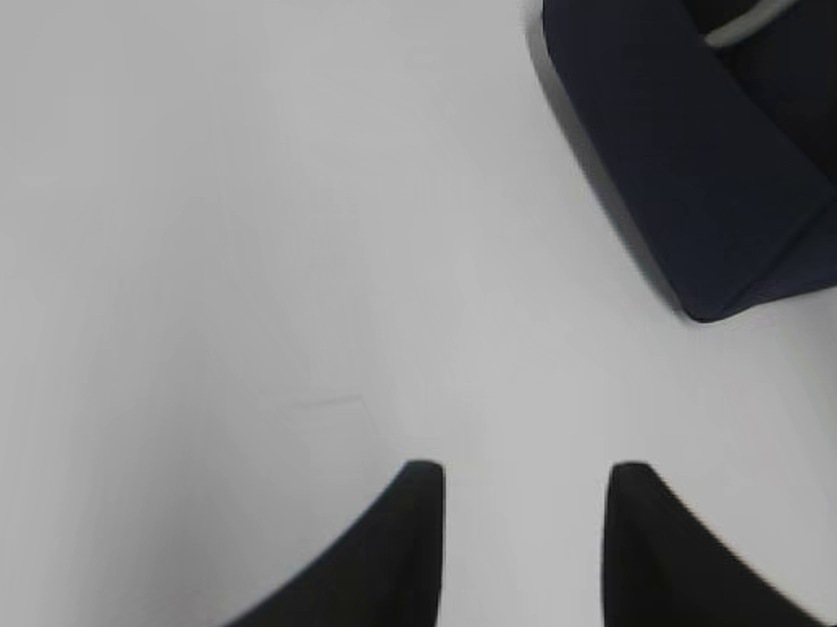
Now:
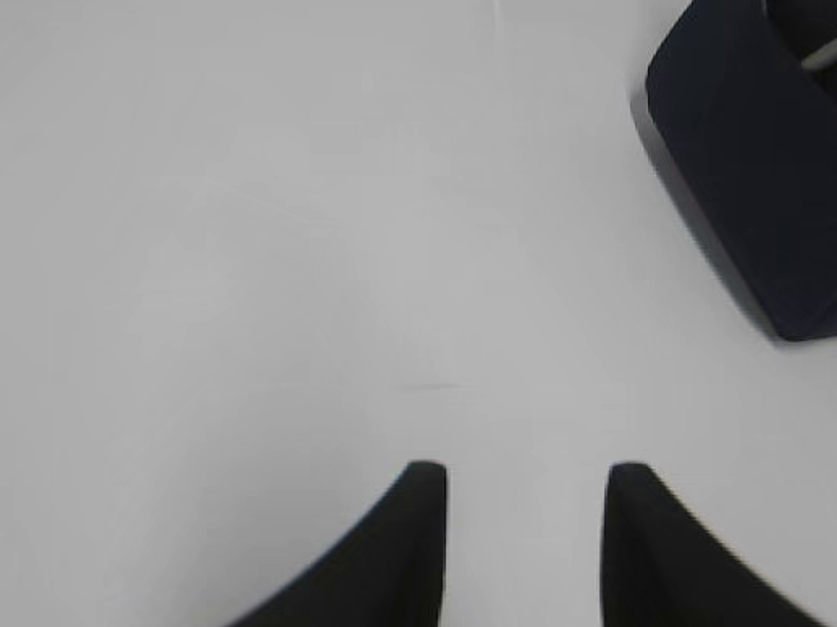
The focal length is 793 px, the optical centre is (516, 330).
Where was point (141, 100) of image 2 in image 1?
out of view
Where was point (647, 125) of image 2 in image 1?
[544, 62]
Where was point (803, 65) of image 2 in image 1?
[707, 41]
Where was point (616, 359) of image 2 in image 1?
[523, 353]
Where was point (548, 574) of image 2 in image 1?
[464, 600]
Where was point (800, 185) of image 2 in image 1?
[706, 169]
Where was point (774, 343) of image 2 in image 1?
[683, 322]
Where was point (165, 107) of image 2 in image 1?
out of view
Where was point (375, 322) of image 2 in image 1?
[264, 331]
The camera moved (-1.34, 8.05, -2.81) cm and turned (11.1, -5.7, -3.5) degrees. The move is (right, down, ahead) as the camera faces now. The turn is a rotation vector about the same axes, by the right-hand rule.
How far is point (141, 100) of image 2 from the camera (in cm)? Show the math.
Match in image 1: out of view, so can't triangulate
Depth: about 56.7 cm
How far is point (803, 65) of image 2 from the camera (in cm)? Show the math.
Match in image 1: (707, 41)
Lens distortion: small
Corrected for the turn = (707, 41) rotated by (-11.1, 5.7, 3.5) degrees = (794, 214)
Disparity in y = 214 - 65 = 149 px
Pixels from centre = 214 - 330 = -116 px
Depth = (focal length * move down - pixels from centre * move ahead) / disparity = (793 * 8.05 - (-116) * (-2.81)) / 149 = (6383.65 - 325.96) / 149 = 6057.69 / 149 = 40.7 cm
